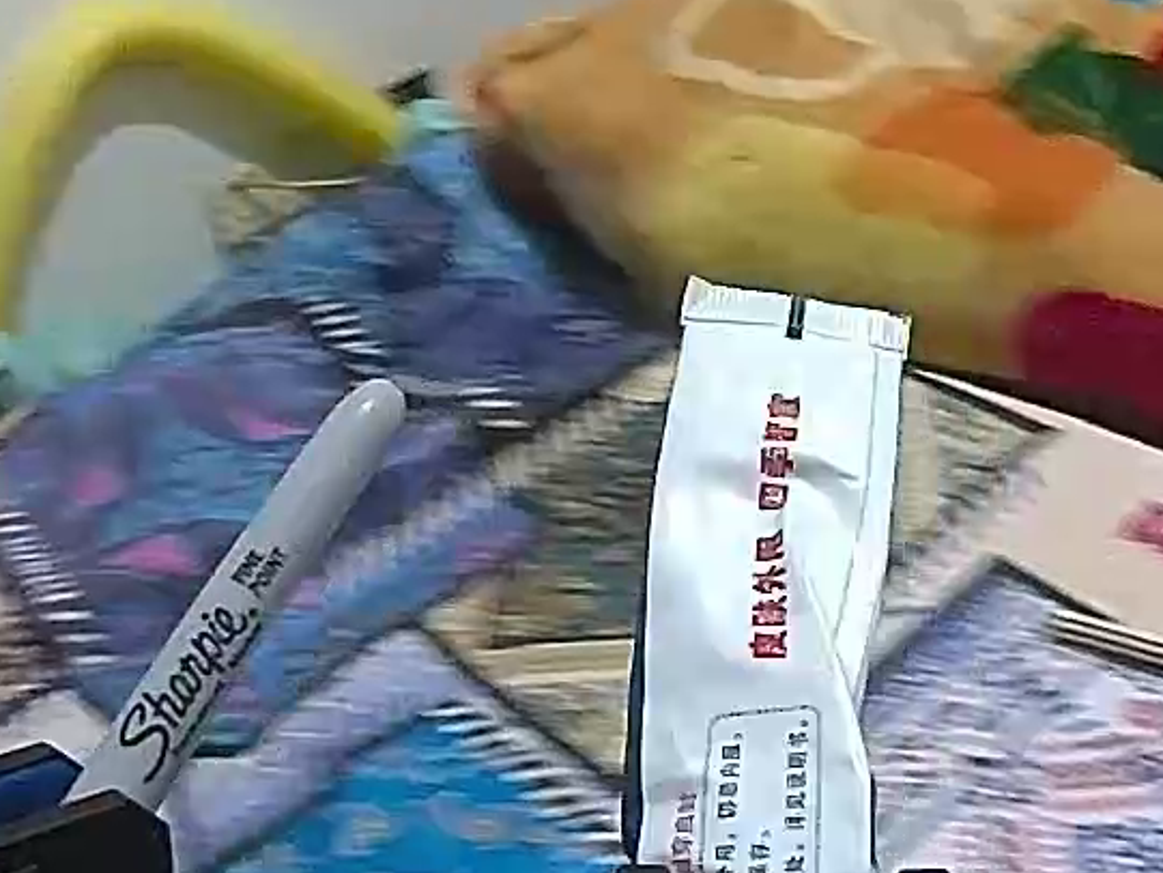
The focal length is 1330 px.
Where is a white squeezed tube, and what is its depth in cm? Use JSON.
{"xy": [770, 538], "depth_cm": 14.6}
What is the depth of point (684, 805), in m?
0.13
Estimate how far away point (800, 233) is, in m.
0.65
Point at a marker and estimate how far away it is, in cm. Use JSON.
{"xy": [160, 723], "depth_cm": 16.9}
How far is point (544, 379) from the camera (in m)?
0.59
